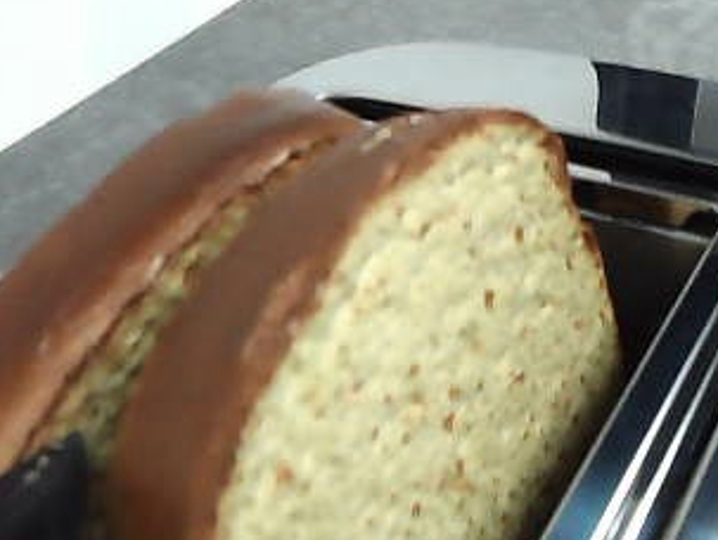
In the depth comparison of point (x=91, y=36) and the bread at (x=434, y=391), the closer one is the bread at (x=434, y=391).
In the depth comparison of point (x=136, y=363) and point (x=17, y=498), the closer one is point (x=17, y=498).
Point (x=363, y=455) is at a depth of 14.3 centimeters.
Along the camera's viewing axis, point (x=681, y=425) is 16.4 centimeters out.
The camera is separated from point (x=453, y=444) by 15.9 centimeters.
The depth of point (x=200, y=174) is 16.1 centimeters.
